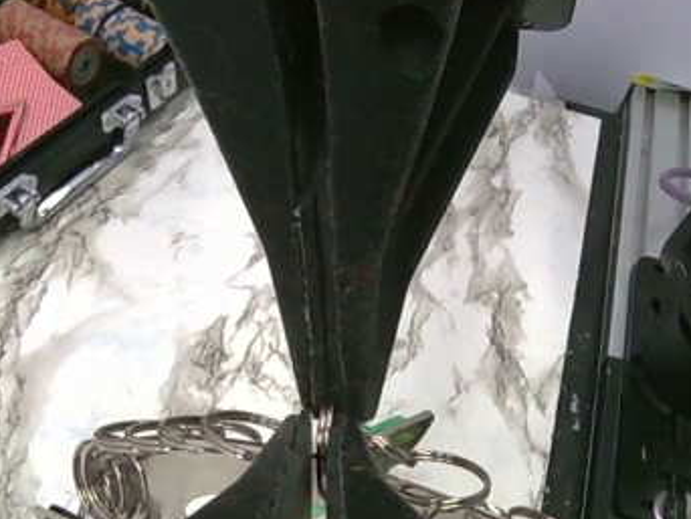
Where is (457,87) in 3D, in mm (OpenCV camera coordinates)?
(18, -27, 131)

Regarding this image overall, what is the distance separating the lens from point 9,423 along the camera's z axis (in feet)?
1.357

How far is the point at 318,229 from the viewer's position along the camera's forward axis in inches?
4.92

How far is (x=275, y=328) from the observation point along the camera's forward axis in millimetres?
477

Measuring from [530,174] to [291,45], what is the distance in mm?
511

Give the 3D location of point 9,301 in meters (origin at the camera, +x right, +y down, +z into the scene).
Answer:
(-0.196, 0.025, 0.462)

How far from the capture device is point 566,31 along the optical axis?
0.670 m

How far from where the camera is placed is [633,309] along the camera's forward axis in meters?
0.515

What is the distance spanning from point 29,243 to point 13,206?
0.034m

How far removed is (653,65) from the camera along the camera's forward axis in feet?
2.202

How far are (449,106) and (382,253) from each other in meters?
0.028

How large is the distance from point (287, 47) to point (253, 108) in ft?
0.034

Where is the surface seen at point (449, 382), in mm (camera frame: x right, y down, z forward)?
(62, 74, 469)

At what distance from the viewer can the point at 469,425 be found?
0.452m

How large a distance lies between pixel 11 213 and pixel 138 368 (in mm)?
126

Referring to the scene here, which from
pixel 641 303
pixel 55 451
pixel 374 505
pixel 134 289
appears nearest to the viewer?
pixel 374 505

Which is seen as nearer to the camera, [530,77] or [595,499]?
[595,499]

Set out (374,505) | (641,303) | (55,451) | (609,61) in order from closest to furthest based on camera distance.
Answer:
(374,505) → (55,451) → (641,303) → (609,61)

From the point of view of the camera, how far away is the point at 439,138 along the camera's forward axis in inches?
5.23

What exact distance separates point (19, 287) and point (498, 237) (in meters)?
0.311

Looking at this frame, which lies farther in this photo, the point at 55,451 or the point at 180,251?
the point at 180,251

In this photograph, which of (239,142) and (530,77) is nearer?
(239,142)

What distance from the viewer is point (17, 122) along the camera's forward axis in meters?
0.517
